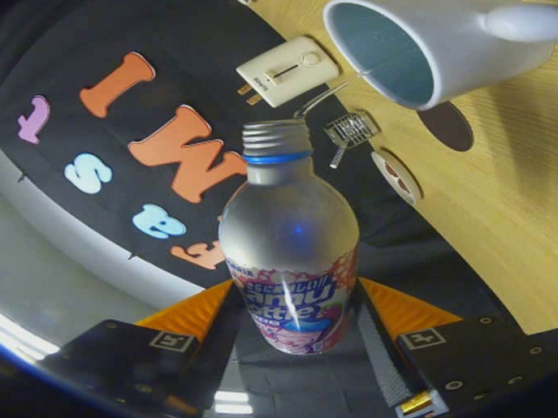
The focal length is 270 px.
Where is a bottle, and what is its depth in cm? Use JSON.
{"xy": [289, 243], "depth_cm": 10.3}
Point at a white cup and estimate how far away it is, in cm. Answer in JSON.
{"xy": [453, 37], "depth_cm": 6.8}
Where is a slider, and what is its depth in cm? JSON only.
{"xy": [287, 69], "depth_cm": 41.5}
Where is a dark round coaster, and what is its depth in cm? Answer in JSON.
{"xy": [447, 127], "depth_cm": 26.8}
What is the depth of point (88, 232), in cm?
128.3
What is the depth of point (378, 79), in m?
0.128
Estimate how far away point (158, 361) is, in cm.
6.0
